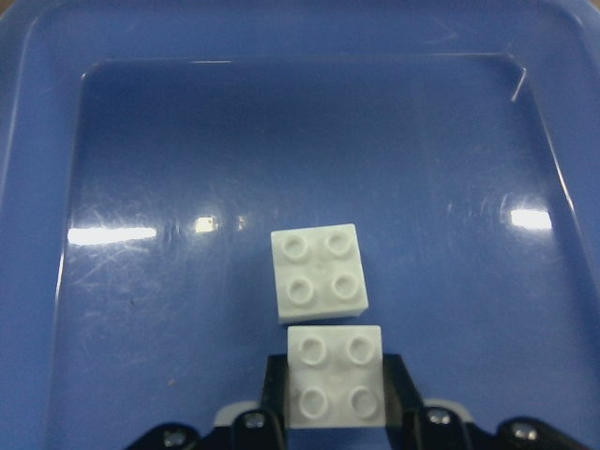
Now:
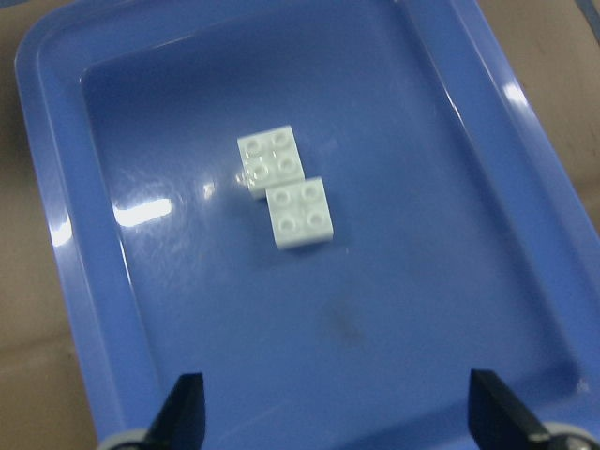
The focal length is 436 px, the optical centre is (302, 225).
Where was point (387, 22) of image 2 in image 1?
[511, 116]
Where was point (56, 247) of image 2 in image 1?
out of view
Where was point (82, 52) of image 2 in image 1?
[96, 41]
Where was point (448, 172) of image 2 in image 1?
[569, 348]
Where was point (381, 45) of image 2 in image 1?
[498, 142]
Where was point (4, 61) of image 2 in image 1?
out of view
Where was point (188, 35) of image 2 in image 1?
[245, 59]
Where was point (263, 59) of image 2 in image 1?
[337, 117]
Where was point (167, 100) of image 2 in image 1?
[191, 135]
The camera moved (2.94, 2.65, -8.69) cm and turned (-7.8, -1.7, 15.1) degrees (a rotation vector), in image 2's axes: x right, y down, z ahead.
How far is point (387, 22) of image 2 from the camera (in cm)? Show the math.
Same point in image 1: (511, 116)
Lens distortion: small
With the camera's turn undone = (511, 116) rotated by (7.8, 1.7, -15.1) degrees = (492, -8)
Disparity in x = 492 - 387 = 105 px
Pixels from centre = 492 - 302 = 190 px
Depth = (focal length * move right - pixels from centre * move ahead) / disparity = (436 * 2.94 - 190 * (-8.69)) / 105 = (1281.84 - (-1651.1)) / 105 = 2932.94 / 105 = 27.9 cm
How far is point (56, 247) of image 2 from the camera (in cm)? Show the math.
Same point in image 1: out of view, so can't triangulate
Depth: about 22.7 cm
